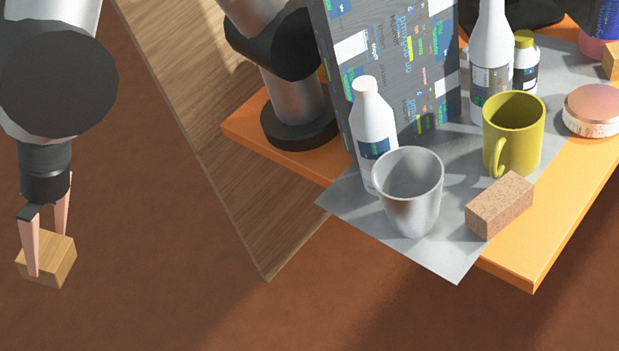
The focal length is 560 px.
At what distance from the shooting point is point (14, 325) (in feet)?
5.43

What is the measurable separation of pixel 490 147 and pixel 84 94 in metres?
0.51

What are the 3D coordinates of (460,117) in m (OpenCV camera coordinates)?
(0.239, -0.091, 0.876)

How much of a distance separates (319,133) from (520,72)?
0.32 metres

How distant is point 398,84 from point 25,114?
47.1 cm

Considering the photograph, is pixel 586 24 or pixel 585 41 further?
pixel 585 41

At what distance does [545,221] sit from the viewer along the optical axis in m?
0.72

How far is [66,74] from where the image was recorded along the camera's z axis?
0.52m

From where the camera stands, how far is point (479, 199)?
2.342 ft

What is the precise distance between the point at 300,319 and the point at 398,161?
0.83 metres

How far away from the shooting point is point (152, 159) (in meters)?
2.02

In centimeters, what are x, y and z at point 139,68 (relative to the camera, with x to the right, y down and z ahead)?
(-74.5, -47.0, 244.2)

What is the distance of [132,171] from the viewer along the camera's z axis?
78.58 inches

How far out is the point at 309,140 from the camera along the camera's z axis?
34.76 inches

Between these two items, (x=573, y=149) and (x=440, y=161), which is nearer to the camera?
(x=440, y=161)

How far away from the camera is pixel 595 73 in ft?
2.86

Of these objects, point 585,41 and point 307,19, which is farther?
point 585,41
